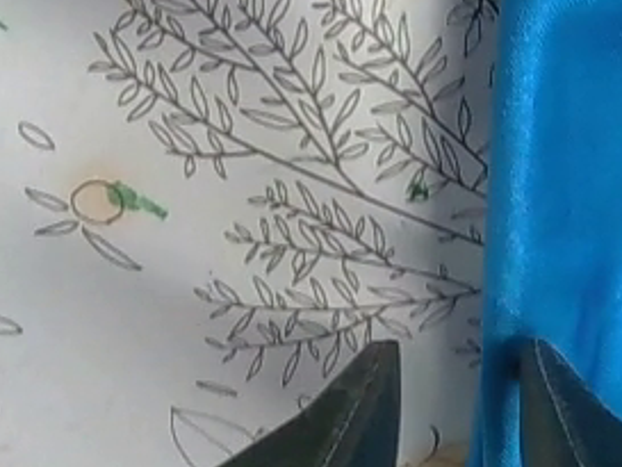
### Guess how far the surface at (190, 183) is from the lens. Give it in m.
0.162

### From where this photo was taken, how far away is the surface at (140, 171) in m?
0.161

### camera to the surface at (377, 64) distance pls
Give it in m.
0.154

